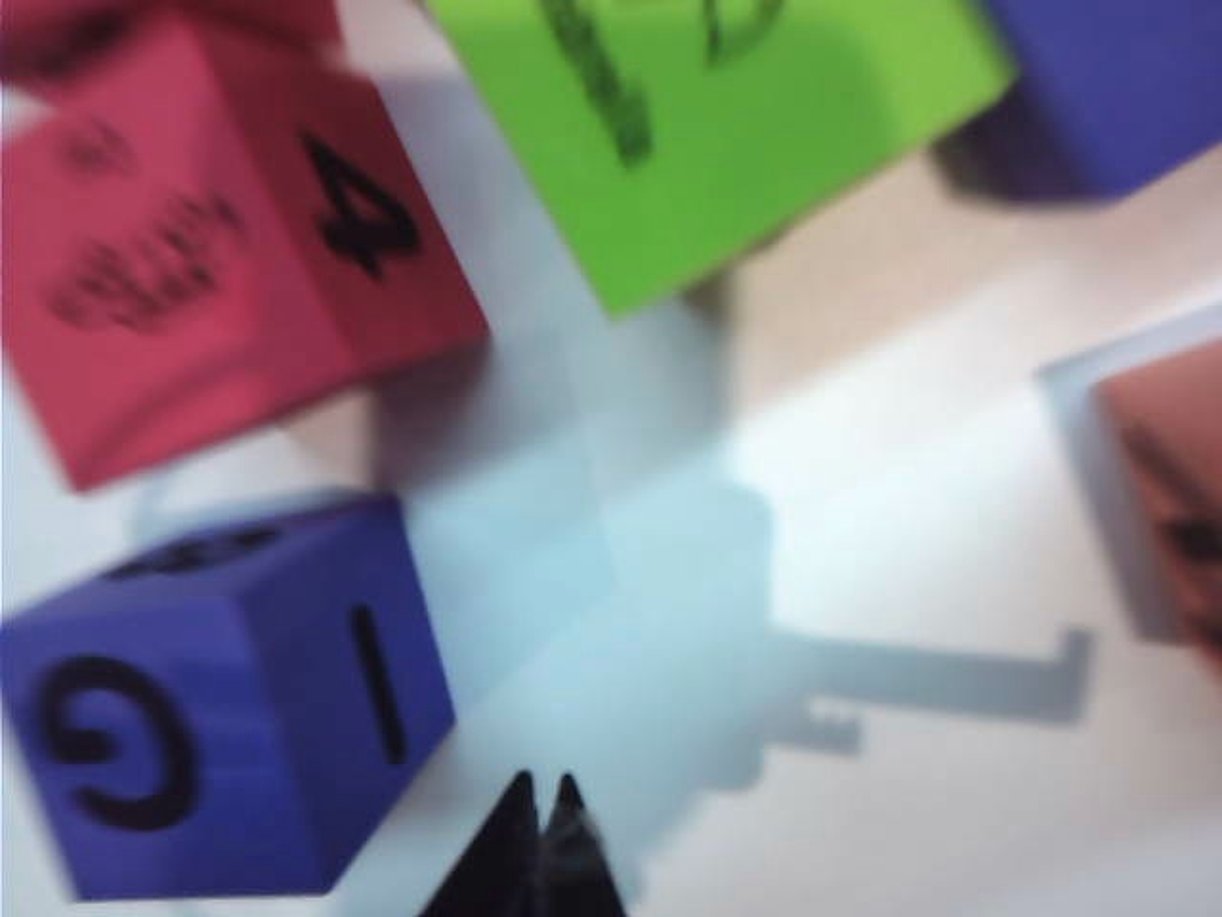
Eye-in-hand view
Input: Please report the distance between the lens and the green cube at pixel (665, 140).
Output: Estimated at 97 mm.
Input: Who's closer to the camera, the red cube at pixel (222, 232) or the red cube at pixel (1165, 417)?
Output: The red cube at pixel (222, 232) is nearer.
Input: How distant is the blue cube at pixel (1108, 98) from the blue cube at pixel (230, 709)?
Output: Approximately 134 mm.
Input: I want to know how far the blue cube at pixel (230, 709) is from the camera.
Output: The camera is 126 mm from the blue cube at pixel (230, 709).
